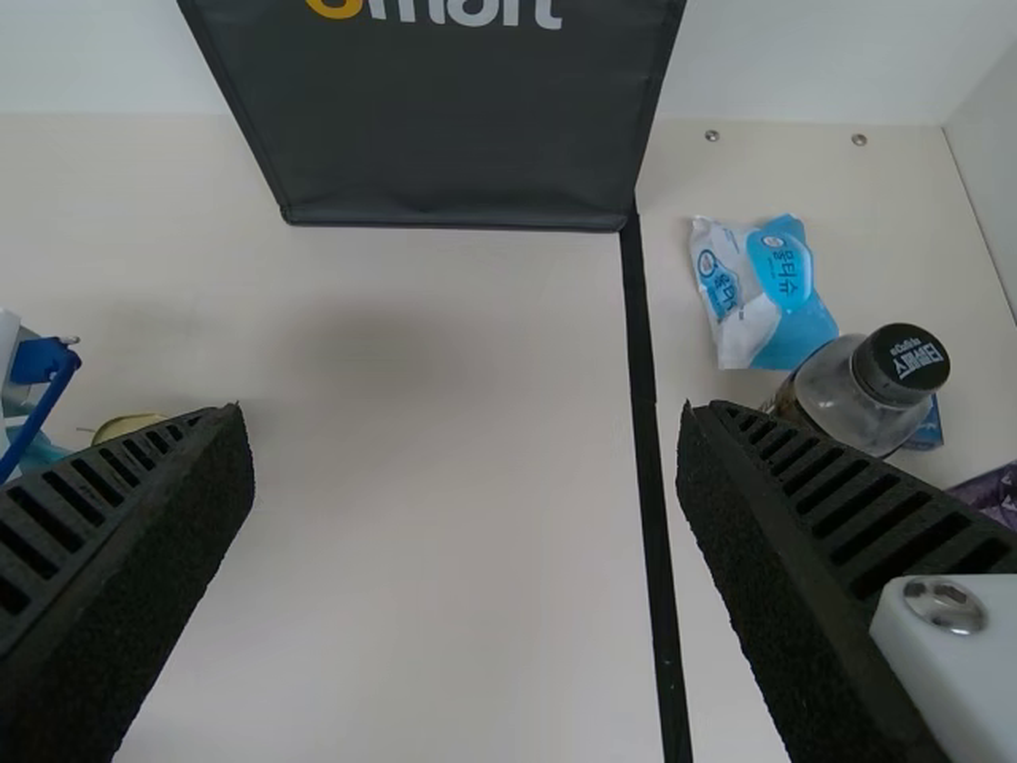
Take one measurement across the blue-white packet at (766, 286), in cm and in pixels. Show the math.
Real size ≈ 8.1 cm
Edges: (704, 304), (814, 273)
Size in the image = √((814 − 704)² + (304 − 273)²) = 114 px
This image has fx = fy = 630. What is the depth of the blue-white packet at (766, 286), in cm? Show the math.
Depth = focal length × real size / size in the image = 630 × 8.1 / 114 = 44.8 cm
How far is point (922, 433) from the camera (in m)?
0.455
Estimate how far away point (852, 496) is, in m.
0.081
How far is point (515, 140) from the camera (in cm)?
45.7
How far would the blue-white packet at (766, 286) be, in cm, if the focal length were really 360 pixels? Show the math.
Depth = focal length × real size / size in the image = 360 × 8.1 / 114 = 25.6 cm
